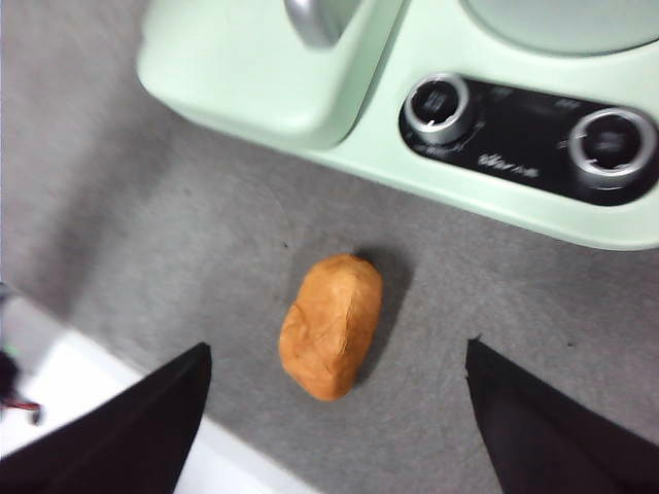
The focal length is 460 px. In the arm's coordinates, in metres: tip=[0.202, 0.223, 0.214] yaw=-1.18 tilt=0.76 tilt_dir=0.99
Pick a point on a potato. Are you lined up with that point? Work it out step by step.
Potato: at (327, 328)
Spot straight below the gripper: (479, 359)
Error right in the picture ≈ -0.076 m
Error up in the picture ≈ 0.016 m
Picture right, in the arm's axes = (cos(yaw), sin(yaw)) = (cos(-1.18), sin(-1.18)) = (0.381, -0.925)
Picture up, in the arm's axes = (-sin(yaw), cos(yaw)) = (0.925, 0.381)
Move = error right · picture right + error up · picture up = -0.076 · (0.381, -0.925) + 0.016 · (0.925, 0.381) = (-0.014, 0.076) m
Goal = tip + move = (0.202, 0.223) + (-0.014, 0.076) = (0.188, 0.299) m
Distance to move = √((-0.014)² + 0.076²) = 0.077 m
Lined up (within 0.02 m)? 0.077 ≥ 0.02, so no
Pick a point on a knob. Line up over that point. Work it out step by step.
Knob: at (438, 108)
Spot straight below the gripper: (479, 359)
Error right in the picture ≈ 0.001 m
Error up in the picture ≈ 0.127 m
Picture right, in the arm's axes = (cos(yaw), sin(yaw)) = (cos(-1.18), sin(-1.18)) = (0.381, -0.925)
Picture up, in the arm's axes = (-sin(yaw), cos(yaw)) = (0.925, 0.381)
Move = error right · picture right + error up · picture up = 0.001 · (0.381, -0.925) + 0.127 · (0.925, 0.381) = (0.118, 0.047) m
Goal = tip + move = (0.202, 0.223) + (0.118, 0.047) = (0.320, 0.270) m
Distance to move = √(0.118² + 0.047²) = 0.127 m
Lined up before moving (within 0.02 m)? 0.127 ≥ 0.02, so no
